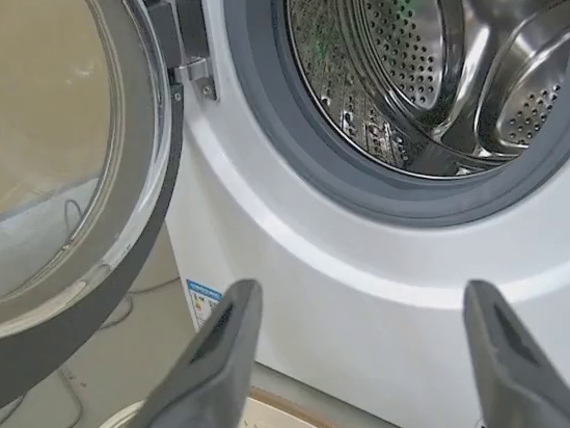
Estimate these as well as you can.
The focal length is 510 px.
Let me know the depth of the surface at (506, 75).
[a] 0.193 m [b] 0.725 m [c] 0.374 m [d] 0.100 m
[b]
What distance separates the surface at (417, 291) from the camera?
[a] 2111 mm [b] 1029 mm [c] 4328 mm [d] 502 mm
[d]
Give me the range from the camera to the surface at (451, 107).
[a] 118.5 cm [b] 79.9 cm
[b]
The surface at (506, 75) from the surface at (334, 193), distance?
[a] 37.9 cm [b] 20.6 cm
[a]
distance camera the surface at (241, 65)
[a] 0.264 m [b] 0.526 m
[b]
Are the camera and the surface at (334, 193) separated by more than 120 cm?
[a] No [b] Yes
[a]
